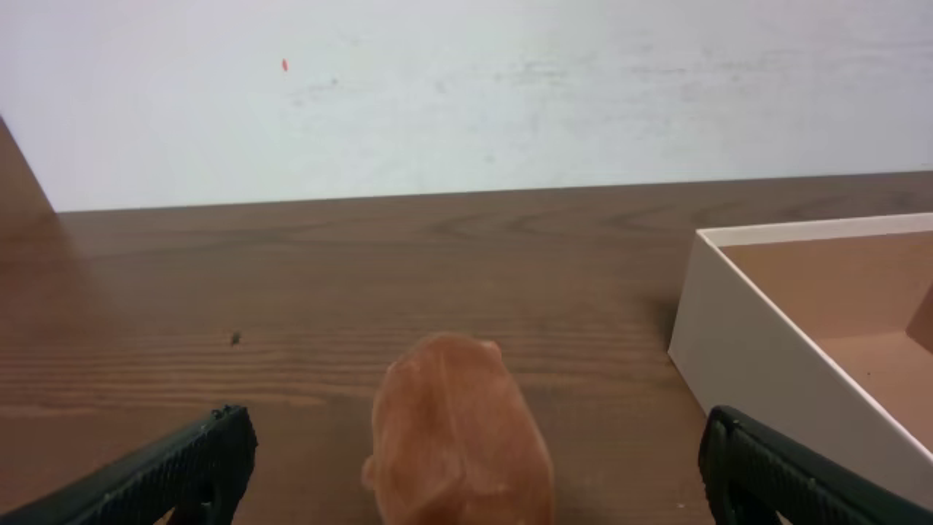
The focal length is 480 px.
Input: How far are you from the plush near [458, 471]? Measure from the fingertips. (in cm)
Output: My estimate: 12.0 centimetres.
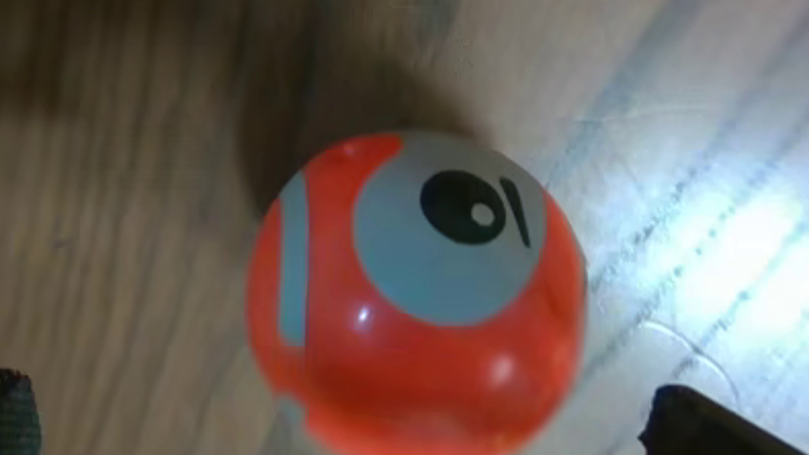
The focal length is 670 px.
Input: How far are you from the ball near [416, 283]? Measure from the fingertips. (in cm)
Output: My estimate: 2.5 centimetres.
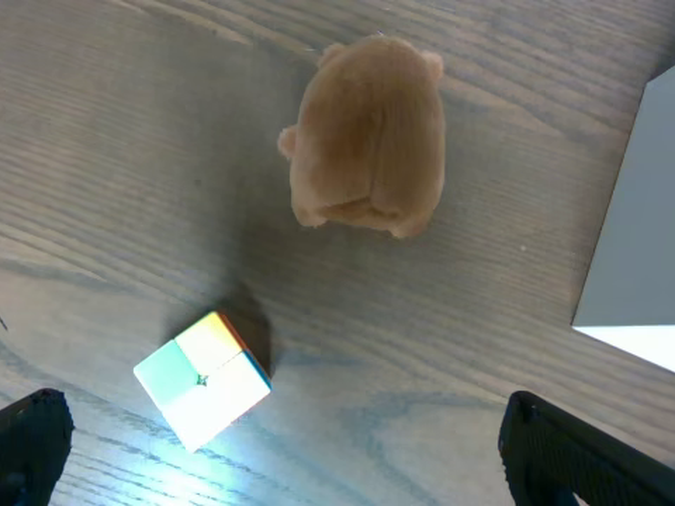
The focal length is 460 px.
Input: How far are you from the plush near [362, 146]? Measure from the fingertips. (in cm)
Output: My estimate: 15.9 centimetres.
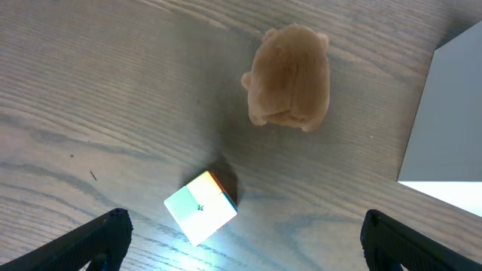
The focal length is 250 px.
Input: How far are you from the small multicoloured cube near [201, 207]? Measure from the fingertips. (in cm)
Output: My estimate: 13.7 centimetres.
